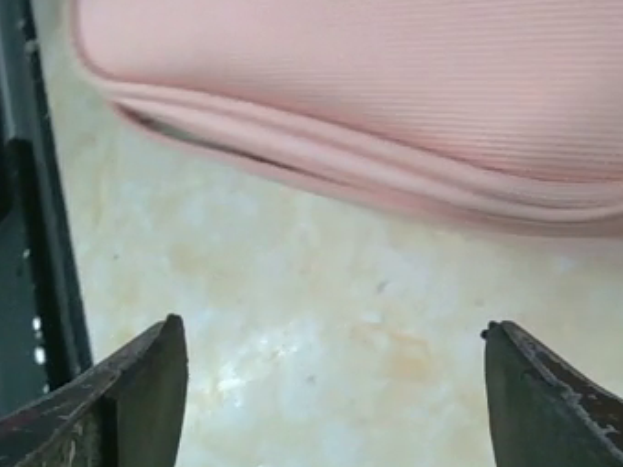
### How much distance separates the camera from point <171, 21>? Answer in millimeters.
214 millimetres

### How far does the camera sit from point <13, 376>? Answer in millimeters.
448 millimetres

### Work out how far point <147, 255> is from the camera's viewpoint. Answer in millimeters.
383 millimetres

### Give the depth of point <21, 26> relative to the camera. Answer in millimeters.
541 millimetres

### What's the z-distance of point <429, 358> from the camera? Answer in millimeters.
261 millimetres

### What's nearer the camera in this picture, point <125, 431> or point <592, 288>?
point <125, 431>

